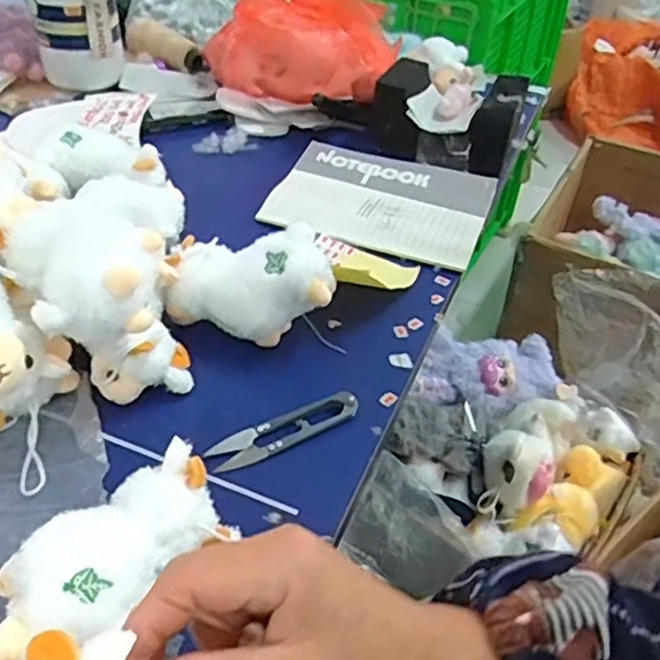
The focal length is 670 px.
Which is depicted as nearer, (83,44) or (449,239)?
(449,239)

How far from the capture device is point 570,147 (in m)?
2.02

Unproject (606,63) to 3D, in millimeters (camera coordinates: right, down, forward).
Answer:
(838, -806, 2007)

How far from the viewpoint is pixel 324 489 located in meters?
0.41

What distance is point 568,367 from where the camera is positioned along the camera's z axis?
1026 millimetres

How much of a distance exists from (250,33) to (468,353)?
46.1 cm

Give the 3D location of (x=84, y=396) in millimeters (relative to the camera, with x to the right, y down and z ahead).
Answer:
(-161, 43, 445)

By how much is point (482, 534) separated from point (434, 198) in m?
0.36

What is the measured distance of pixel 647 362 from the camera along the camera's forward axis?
700 mm

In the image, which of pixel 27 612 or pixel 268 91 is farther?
pixel 268 91

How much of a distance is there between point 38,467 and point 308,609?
235 mm

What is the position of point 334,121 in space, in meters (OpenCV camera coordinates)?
(0.005, -0.245, 0.785)

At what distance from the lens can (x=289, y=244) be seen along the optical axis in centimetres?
46.0

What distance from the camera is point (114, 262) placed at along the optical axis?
15.06 inches

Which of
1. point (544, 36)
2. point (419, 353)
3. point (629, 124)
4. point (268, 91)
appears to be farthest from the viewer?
point (629, 124)

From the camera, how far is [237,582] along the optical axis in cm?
23.7

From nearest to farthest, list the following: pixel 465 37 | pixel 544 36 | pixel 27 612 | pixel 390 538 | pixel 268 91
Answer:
pixel 27 612
pixel 390 538
pixel 268 91
pixel 465 37
pixel 544 36

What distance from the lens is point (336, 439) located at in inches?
17.25

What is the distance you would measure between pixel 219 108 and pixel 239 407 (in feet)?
1.44

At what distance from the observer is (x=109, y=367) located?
1.394 ft

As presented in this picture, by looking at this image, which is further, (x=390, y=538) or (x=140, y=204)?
(x=390, y=538)

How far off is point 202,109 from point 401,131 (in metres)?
0.23

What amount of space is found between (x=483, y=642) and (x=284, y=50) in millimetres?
641
